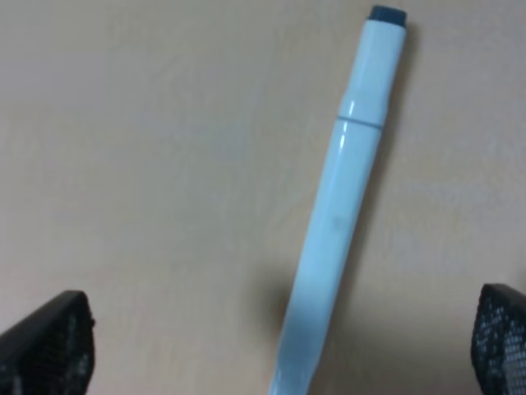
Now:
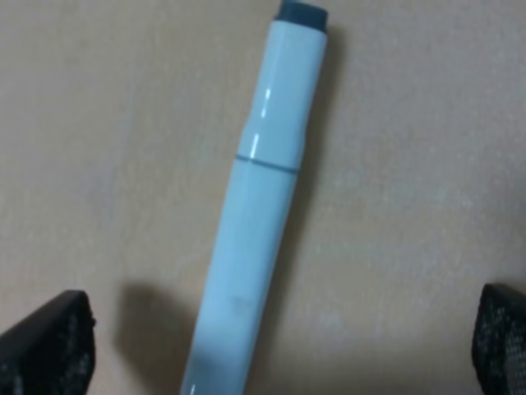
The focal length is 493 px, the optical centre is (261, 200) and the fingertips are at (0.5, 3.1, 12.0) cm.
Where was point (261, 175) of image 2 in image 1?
[355, 130]
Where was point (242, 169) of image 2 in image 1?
[341, 126]
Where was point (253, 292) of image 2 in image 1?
[347, 214]
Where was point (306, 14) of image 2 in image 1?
[390, 15]
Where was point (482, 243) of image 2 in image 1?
out of view
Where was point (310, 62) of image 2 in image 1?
[393, 48]
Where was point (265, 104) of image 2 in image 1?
[359, 78]
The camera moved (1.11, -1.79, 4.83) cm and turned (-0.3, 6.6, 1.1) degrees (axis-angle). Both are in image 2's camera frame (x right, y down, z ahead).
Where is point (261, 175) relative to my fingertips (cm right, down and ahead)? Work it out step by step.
Match in image 1: (355, 130)
Lens distortion: small
Corrected for the turn = (355, 130) rotated by (0.3, -6.6, -1.1) degrees = (296, 127)
Shift in y = 127 - 175 = -48 px
Pixels from centre = 127 - 200 = -73 px
Depth = (focal length * move down - pixels from centre * move ahead) / shift = (493 * (-1.79) - (-73) * 4.83) / (-48) = (-882.47 - (-352.59)) / (-48) = -529.88 / (-48) = 11.0 cm
Right of the camera = (x - centre x) * depth / focal length = (261 - 261) * 11.0 / 493 = 0.0 cm
Down from the camera = (y - centre y) * depth / focal length = (175 - 200) * 11.0 / 493 = -0.6 cm
Offset = (right, down, depth) - fingertips = (0.0, -0.6, 11.0) - (0.5, 3.1, 12.0) = (-0.5, -3.7, -1.0) cm
Is that point where the fingertips would close? no
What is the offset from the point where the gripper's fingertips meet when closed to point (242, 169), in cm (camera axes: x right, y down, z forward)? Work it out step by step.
Match in image 1: (341, 126)
Lens distortion: small
Corrected for the turn = (341, 126) rotated by (0.3, -6.6, -1.1) degrees = (282, 123)
Shift in y = 123 - 169 = -46 px
Pixels from centre = 123 - 200 = -77 px
Depth = (focal length * move down - pixels from centre * move ahead) / shift = (493 * (-1.79) - (-77) * 4.83) / (-46) = (-882.47 - (-371.91)) / (-46) = -510.56 / (-46) = 11.1 cm
Right of the camera = (x - centre x) * depth / focal length = (242 - 261) * 11.1 / 493 = -0.4 cm
Down from the camera = (y - centre y) * depth / focal length = (169 - 200) * 11.1 / 493 = -0.7 cm
Offset = (right, down, depth) - fingertips = (-0.4, -0.7, 11.1) - (0.5, 3.1, 12.0) = (-0.9, -3.8, -0.9) cm
Is that point where the fingertips would close? no
